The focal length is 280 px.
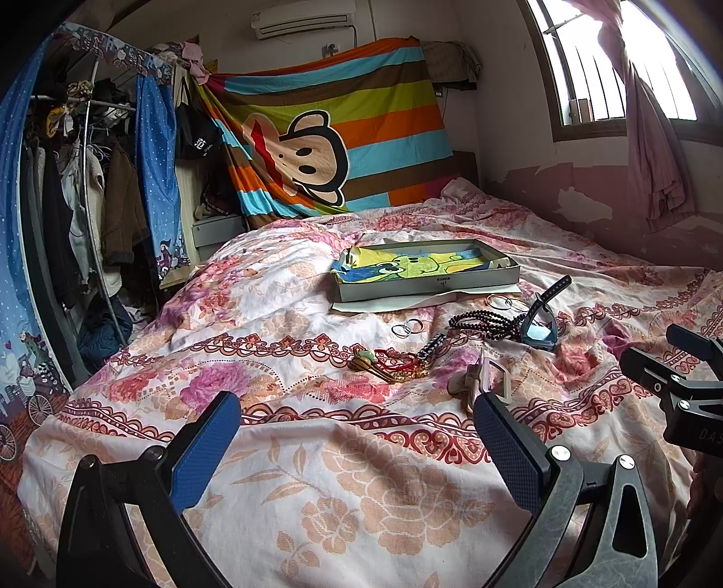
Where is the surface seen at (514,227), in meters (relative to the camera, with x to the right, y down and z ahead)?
(0.723, -0.404, 1.087)

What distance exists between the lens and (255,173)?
134.0cm

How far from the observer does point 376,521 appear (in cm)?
13.5

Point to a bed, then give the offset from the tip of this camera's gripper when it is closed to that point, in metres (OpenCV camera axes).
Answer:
(316, 474), offset (-0.026, 0.066, 0.024)

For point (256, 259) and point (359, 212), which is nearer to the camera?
point (256, 259)

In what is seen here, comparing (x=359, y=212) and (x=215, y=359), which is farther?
(x=359, y=212)

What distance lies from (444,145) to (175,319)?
187.5 cm

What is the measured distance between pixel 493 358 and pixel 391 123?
1.799 metres

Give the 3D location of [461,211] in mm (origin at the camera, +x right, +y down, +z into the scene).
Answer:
(586, -584, 1415)

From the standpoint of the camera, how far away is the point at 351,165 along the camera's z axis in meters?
1.611

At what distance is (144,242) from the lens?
0.919 meters

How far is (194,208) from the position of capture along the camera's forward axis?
137.3cm

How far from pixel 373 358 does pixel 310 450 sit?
0.603 ft

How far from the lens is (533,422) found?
19.7cm

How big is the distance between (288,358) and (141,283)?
1256 mm

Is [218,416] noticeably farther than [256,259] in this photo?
No

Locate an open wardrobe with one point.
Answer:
[81, 217]

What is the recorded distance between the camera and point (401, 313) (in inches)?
18.06

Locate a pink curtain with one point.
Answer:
[651,149]

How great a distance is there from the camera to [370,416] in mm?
217
